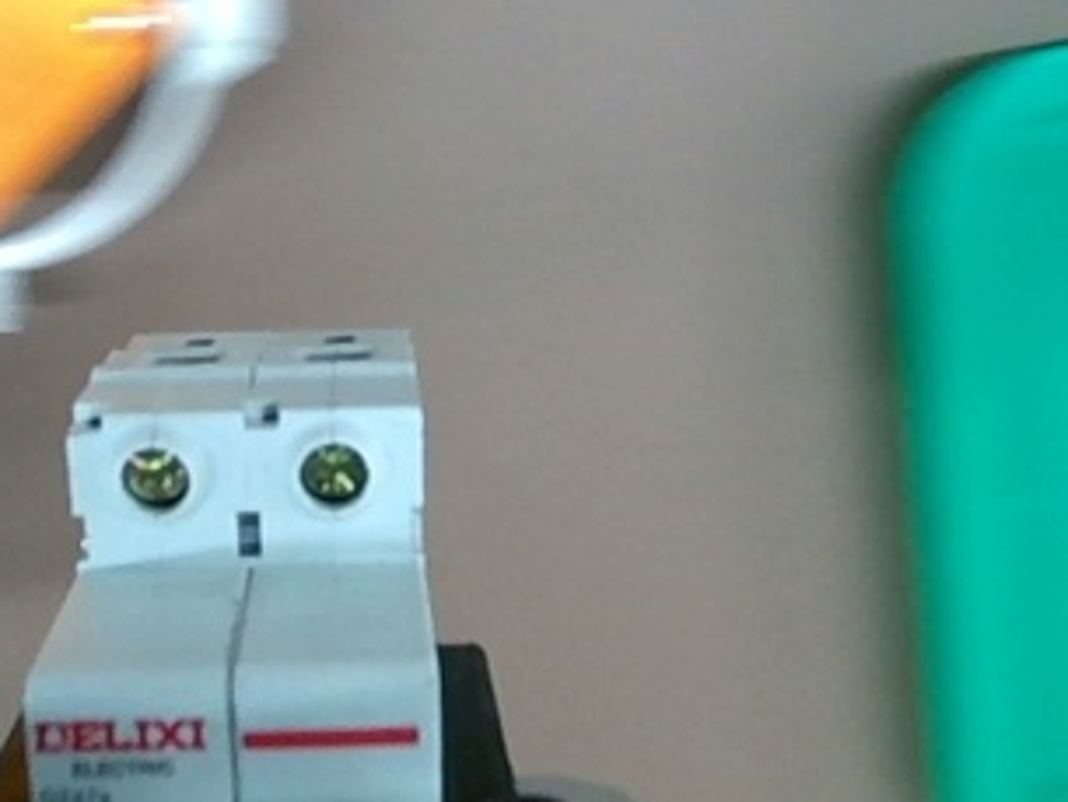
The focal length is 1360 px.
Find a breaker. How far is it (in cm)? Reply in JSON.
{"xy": [232, 688], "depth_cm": 11.8}
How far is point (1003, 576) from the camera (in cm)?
37.0
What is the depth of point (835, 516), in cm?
36.6
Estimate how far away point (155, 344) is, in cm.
16.8
